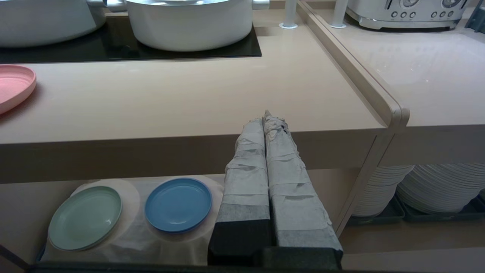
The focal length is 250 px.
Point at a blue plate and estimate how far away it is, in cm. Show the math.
Location: (179, 201)
Endpoints: (145, 205), (211, 205)
Size in pixels = 211 - 145 = 66 px
Actual size ~ 19.2 cm
Depth = focal length * actual size / size in pixels = 250 * 19.2 / 66 = 72.7 cm
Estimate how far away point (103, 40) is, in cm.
63.5
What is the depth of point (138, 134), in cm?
36.1
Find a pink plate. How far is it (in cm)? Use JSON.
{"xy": [17, 76], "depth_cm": 46.7}
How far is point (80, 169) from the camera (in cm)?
38.2
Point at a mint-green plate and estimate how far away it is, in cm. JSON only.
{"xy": [86, 215], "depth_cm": 71.0}
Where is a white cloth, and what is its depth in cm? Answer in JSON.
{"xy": [137, 243], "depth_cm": 66.1}
